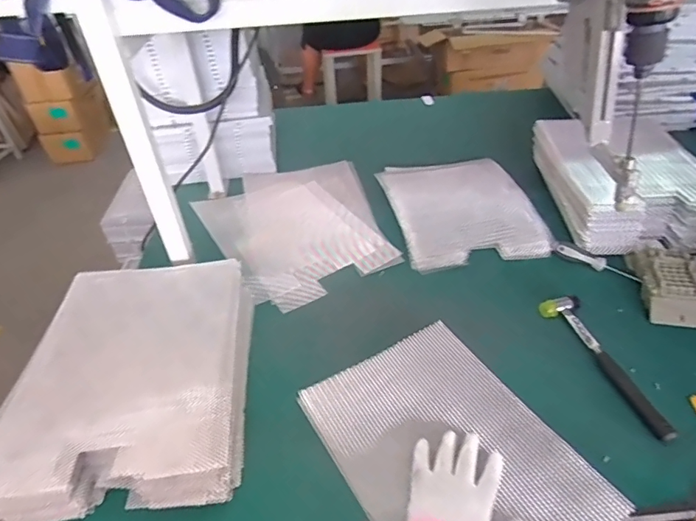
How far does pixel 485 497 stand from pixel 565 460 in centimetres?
11.8

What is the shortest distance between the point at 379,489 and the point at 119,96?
580 mm

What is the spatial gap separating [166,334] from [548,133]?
2.721 feet

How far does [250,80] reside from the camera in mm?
967

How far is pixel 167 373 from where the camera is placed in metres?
0.595

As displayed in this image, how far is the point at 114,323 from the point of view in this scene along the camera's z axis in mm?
640

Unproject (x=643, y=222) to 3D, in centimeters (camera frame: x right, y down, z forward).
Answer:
(50.8, -6.6, 80.6)

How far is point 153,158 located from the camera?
0.650 m

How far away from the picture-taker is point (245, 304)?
30.21 inches

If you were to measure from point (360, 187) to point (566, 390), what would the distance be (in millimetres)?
593

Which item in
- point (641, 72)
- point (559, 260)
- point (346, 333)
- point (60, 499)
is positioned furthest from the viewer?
point (559, 260)

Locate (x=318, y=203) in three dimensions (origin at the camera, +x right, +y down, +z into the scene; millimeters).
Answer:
(-65, -122, 1006)

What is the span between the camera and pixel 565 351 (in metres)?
0.674

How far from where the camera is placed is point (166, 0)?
53.1 cm

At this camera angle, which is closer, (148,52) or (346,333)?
(346,333)

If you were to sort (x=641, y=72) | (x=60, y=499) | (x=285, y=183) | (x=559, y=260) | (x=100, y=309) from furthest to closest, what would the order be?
(x=285, y=183), (x=559, y=260), (x=100, y=309), (x=60, y=499), (x=641, y=72)

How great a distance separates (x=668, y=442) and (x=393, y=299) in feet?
1.337

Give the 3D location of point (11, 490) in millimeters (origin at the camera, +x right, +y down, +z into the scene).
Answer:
(-357, 244, 495)

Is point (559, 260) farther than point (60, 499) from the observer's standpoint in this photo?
Yes

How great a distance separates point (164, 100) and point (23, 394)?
24.77 inches

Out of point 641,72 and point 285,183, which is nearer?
point 641,72

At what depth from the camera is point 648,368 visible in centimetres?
64.2

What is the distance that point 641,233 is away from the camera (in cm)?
81.3
